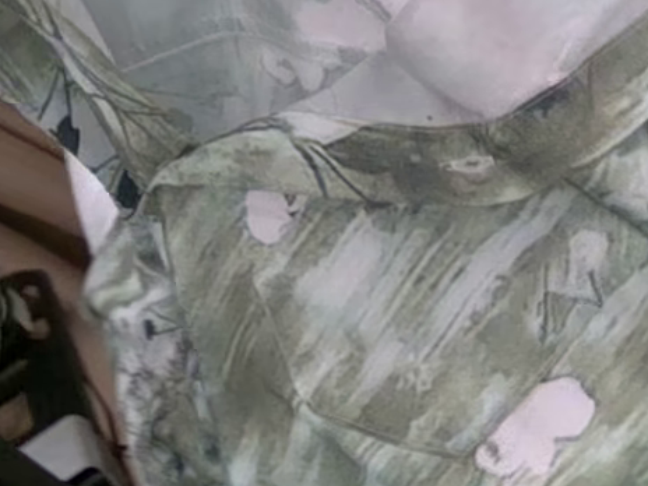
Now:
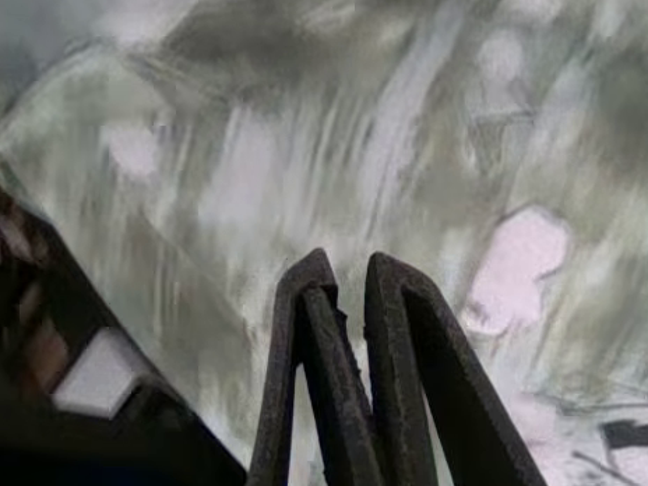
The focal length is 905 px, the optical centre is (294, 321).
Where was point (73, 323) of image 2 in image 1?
[45, 403]
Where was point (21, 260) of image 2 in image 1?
[22, 331]
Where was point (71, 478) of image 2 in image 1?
out of view
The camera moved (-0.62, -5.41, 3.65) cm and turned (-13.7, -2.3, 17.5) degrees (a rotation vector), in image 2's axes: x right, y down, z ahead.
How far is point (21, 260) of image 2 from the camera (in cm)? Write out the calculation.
Same point in image 1: (22, 331)
Lens distortion: small
Corrected for the turn = (22, 331) rotated by (13.7, 2.3, -17.5) degrees = (40, 193)
Disparity in y = 193 - 260 = -67 px
Pixels from centre = 193 - 321 = -128 px
Depth = (focal length * move down - pixels from centre * move ahead) / disparity = (905 * (-5.41) - (-128) * 3.65) / (-67) = (-4896.05 - (-467.2)) / (-67) = -4428.85 / (-67) = 66.1 cm
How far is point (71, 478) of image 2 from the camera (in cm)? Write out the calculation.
Same point in image 1: out of view, so can't triangulate
Depth by eye: about 44.2 cm
